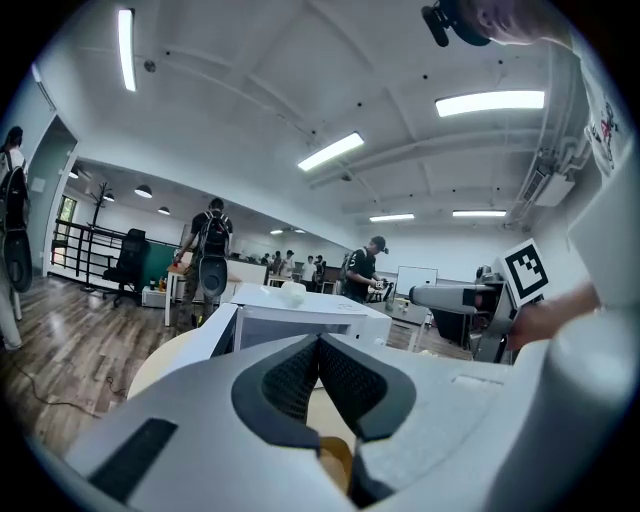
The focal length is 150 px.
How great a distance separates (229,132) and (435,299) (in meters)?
4.165

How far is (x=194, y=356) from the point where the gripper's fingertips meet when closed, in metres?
0.146

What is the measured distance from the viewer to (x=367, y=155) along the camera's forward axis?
2791 millimetres

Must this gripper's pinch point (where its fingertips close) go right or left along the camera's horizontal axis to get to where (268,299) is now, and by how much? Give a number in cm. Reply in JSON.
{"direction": "left", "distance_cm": 14.6}

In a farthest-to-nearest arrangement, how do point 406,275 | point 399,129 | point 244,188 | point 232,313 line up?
1. point 406,275
2. point 244,188
3. point 399,129
4. point 232,313

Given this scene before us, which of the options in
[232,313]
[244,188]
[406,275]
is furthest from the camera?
[406,275]

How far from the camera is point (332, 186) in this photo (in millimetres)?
4099

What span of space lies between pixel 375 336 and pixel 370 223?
5.700 meters

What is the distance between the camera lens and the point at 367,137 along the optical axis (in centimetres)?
236.5

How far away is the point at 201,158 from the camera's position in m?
2.198

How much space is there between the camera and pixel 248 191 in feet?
9.815

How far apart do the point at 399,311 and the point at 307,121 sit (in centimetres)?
357.3

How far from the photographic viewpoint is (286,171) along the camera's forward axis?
11.726 feet

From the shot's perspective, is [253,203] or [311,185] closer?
[253,203]

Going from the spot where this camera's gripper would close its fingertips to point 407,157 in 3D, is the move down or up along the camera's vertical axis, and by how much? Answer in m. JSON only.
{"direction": "up", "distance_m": 1.958}

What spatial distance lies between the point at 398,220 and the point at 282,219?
380.1 centimetres

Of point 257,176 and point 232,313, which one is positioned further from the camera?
point 257,176

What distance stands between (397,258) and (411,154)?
3.404 m

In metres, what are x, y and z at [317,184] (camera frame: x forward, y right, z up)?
(3.910, -0.064, 2.037)

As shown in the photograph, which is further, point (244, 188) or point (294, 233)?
point (294, 233)

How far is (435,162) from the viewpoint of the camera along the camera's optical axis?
234.0cm

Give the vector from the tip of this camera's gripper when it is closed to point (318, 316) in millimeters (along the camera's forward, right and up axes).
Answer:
(252, -11, -90)

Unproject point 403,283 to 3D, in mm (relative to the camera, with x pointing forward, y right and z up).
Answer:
(4494, 2696, -805)

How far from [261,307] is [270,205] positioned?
3.534 m

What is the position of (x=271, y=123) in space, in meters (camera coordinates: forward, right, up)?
(2.323, -0.950, 2.666)

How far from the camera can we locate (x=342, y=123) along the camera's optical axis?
2193mm

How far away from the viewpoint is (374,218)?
4093mm
